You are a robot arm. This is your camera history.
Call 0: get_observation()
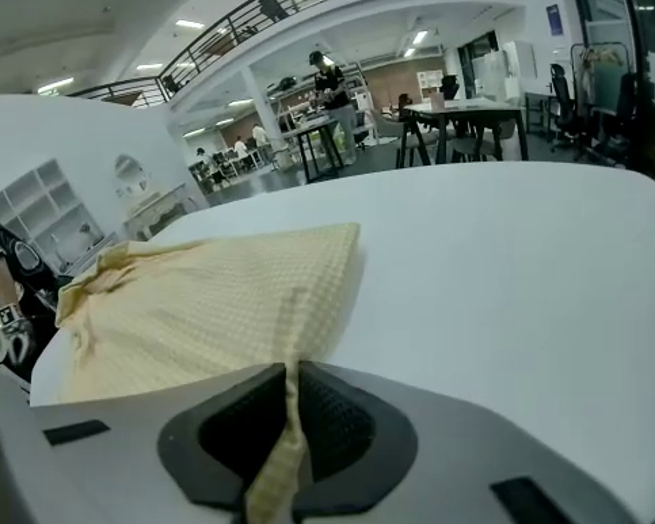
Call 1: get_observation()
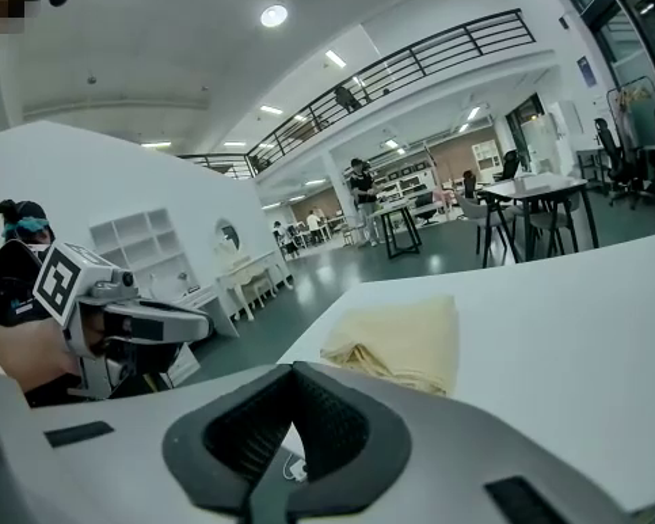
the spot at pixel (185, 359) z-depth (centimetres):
171.8
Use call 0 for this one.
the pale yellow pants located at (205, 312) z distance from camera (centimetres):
15.5
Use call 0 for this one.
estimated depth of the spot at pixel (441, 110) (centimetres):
96.3
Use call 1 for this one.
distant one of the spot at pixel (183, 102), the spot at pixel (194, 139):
spot at pixel (194, 139)
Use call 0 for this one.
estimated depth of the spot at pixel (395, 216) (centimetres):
21.5
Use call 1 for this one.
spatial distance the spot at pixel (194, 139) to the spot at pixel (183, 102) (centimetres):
204.4
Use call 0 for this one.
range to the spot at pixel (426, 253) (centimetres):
15.9
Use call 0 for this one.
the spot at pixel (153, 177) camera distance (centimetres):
234.4
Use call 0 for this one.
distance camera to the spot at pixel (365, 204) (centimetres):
25.5
